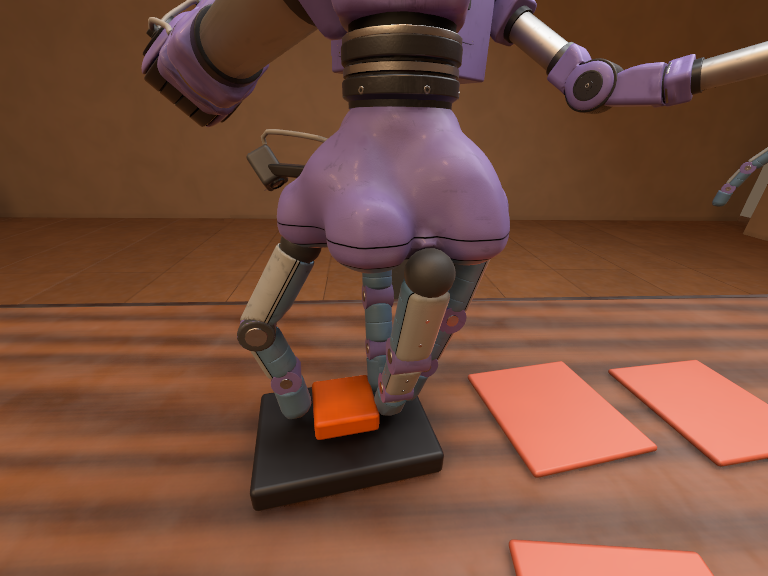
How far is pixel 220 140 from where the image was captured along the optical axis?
355.4 centimetres

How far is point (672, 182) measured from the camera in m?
4.115

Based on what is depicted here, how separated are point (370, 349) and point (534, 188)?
436.3cm

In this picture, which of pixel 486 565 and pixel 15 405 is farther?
pixel 15 405

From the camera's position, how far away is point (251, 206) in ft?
12.701

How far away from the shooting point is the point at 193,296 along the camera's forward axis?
214.1 cm

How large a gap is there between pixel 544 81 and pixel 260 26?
4.263 meters

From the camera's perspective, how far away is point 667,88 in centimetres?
65.0

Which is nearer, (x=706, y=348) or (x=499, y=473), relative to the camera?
(x=499, y=473)

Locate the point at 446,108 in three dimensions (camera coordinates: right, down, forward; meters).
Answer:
(0.031, -0.088, 0.164)

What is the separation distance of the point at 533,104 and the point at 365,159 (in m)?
4.296

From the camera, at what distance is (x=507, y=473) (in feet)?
0.796

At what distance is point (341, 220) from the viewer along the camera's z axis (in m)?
0.142

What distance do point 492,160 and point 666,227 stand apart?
2.270m

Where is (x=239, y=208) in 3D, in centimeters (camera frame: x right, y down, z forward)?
(-167.0, -91.9, 387.1)

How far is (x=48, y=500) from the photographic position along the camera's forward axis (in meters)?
0.218

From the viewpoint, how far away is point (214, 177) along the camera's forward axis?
3708mm

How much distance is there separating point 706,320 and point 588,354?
0.722 feet

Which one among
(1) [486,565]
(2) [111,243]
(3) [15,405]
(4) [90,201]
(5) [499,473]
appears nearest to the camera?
(1) [486,565]

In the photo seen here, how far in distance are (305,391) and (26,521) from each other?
0.598ft

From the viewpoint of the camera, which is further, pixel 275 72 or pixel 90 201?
pixel 90 201

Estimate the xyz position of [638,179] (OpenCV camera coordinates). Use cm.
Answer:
(309.1, -131.8, 406.8)

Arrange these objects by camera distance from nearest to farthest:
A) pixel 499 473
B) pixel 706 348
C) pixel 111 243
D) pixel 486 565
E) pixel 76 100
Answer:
pixel 486 565 → pixel 499 473 → pixel 706 348 → pixel 111 243 → pixel 76 100
